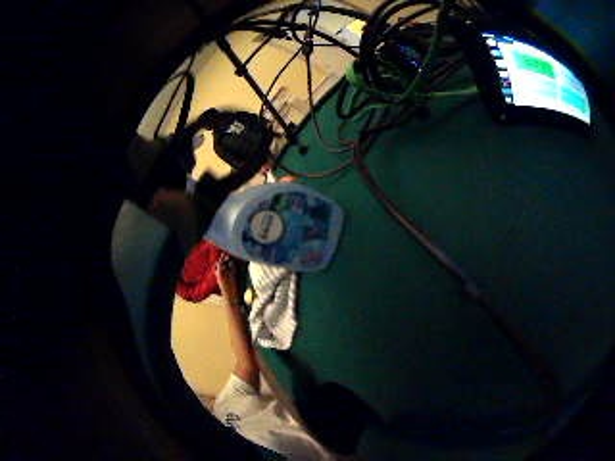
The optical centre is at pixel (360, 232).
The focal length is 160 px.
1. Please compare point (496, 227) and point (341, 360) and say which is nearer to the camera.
point (496, 227)
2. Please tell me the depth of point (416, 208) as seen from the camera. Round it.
13cm
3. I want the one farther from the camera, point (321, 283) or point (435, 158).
point (321, 283)
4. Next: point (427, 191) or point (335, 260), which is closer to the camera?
point (427, 191)
